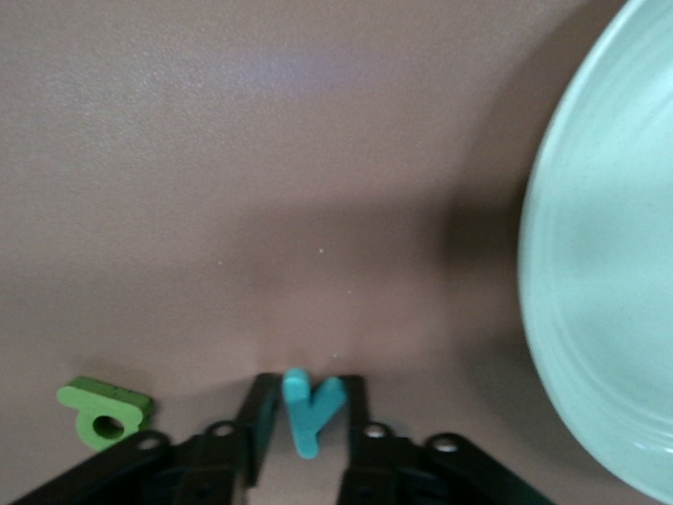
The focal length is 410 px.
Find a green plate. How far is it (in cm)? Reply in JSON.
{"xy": [596, 226], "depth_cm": 13.8}
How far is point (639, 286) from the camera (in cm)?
14.3
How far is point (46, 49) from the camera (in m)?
0.132
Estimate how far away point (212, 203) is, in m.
0.143
